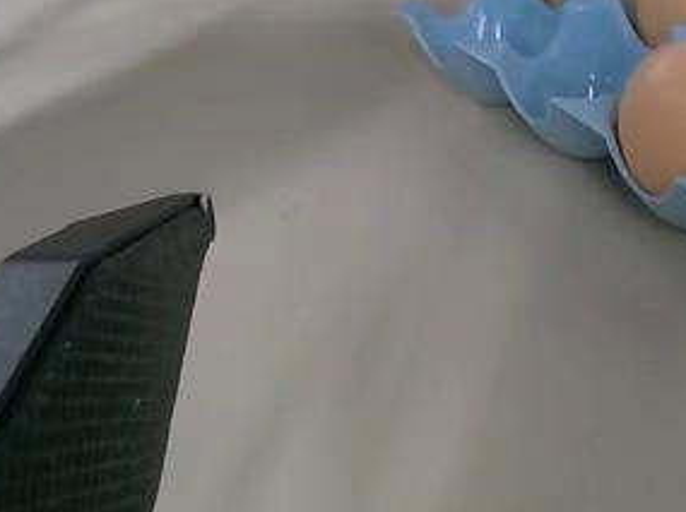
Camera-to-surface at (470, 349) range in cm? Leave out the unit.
24.7

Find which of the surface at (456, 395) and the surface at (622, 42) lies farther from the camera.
surface at (622, 42)

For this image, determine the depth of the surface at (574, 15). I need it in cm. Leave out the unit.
30.8

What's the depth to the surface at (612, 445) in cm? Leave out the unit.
21.6

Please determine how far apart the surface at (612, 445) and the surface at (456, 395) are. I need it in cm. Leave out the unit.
4.1

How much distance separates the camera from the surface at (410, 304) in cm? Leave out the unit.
26.4

